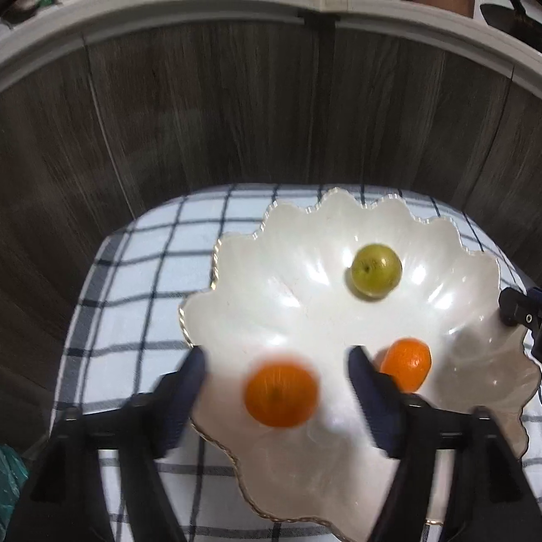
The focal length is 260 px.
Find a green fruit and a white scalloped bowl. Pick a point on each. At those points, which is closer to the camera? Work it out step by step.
Green fruit: pixel (377, 266), depth ~ 20.4 cm
White scalloped bowl: pixel (280, 296), depth ~ 22.6 cm
Depths: 20.4 < 22.6
Closer to the camera: green fruit
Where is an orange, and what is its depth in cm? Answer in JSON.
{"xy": [407, 360], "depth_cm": 15.4}
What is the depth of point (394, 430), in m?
0.066
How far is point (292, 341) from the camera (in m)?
0.209
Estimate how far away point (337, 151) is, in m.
0.527
